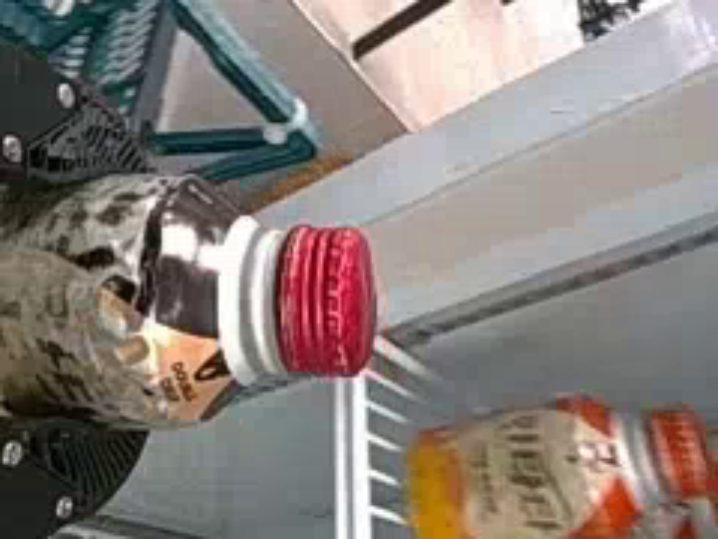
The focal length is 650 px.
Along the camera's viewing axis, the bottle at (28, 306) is 14.1 cm out.
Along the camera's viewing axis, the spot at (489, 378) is 40.0 cm out.
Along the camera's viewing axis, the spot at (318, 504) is 64.7 cm out.
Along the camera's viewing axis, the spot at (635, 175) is 25.7 cm out.
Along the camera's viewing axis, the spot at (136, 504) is 62.8 cm out.
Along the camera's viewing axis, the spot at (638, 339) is 36.3 cm out.
